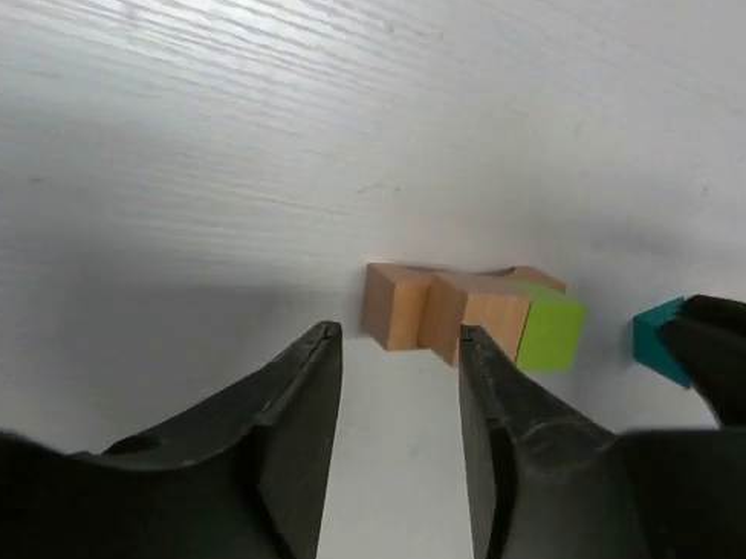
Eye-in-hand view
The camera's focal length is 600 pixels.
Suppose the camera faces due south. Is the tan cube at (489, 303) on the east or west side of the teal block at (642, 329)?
east
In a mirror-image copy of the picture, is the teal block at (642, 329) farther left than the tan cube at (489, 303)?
yes
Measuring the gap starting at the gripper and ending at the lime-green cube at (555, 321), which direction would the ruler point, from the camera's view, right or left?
right
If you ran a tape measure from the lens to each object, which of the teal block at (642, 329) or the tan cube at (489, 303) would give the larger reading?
the teal block
